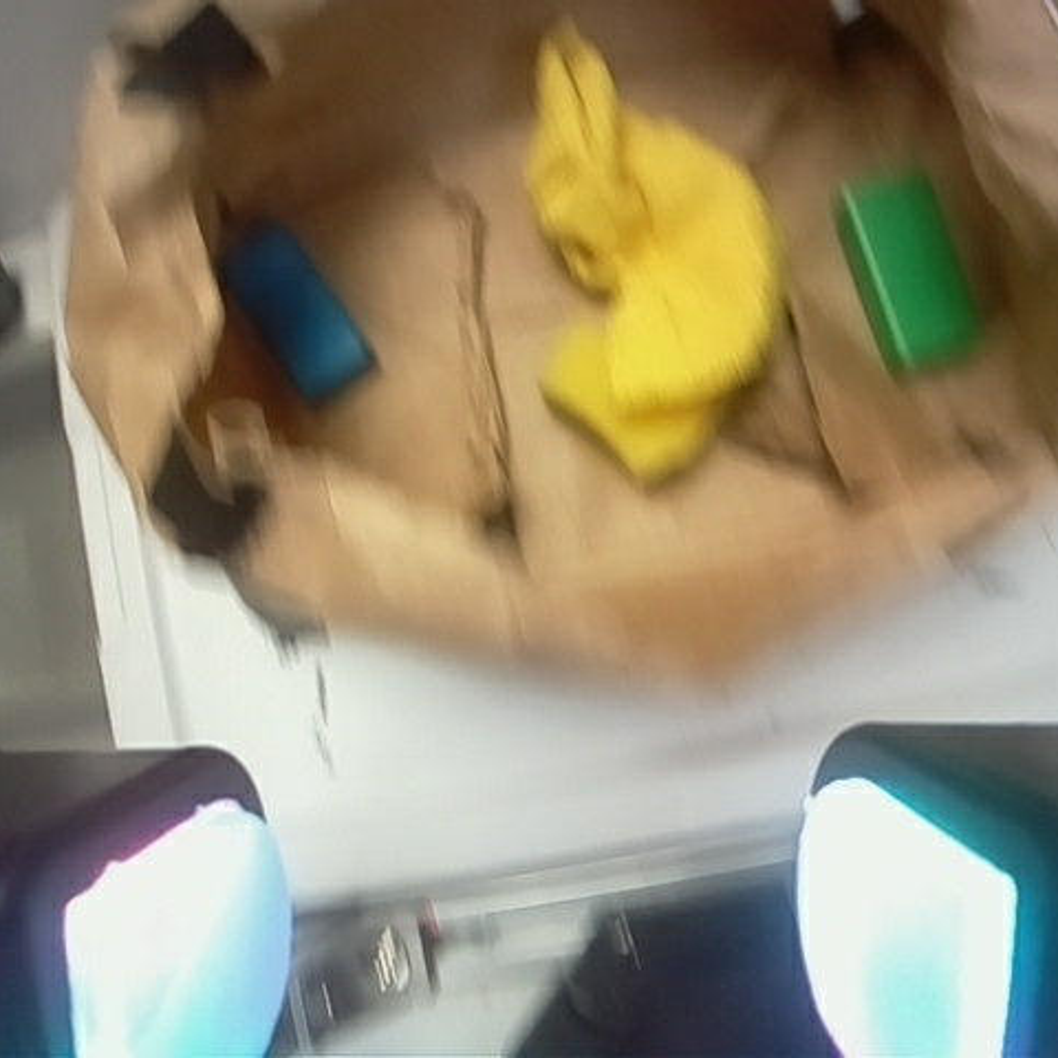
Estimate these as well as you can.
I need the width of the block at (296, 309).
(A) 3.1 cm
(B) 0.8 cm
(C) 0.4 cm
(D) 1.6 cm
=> (A) 3.1 cm
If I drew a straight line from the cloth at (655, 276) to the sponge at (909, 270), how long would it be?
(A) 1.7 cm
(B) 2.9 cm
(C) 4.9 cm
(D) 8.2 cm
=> (D) 8.2 cm
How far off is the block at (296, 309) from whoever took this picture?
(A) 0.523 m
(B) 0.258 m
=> (B) 0.258 m
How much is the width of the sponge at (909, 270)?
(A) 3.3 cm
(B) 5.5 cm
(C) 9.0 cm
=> (A) 3.3 cm
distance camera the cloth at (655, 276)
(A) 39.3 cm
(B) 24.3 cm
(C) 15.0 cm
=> (B) 24.3 cm
